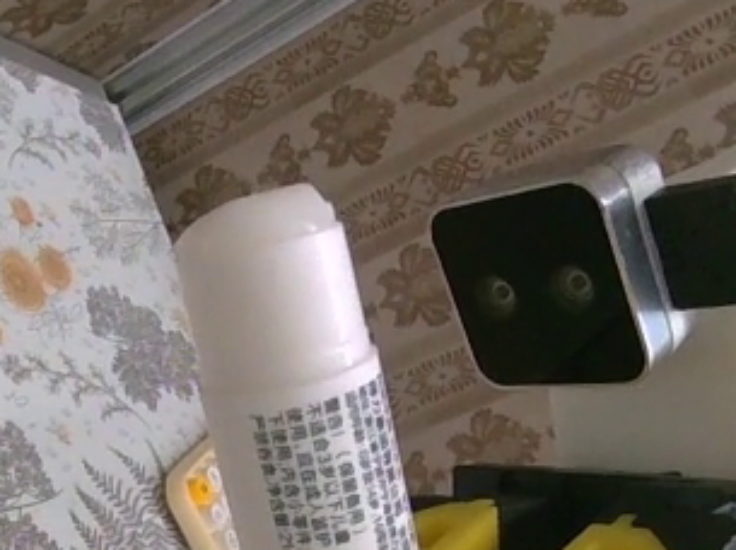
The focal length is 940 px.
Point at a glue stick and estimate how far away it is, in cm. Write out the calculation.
Position in the image: (302, 539)
Edge pixels: (239, 546), (408, 504)
Size in the image = √((408 - 239)² + (546 - 504)²) = 174 px
Physical size ≈ 2.4 cm
Distance from the camera = focal length × physical size / size in the image = 940 × 2.4 / 174 = 13.0 cm
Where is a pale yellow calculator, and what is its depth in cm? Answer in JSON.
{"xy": [206, 515], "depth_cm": 57.7}
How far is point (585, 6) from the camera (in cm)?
69.0
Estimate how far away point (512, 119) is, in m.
0.711
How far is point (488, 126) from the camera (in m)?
0.718
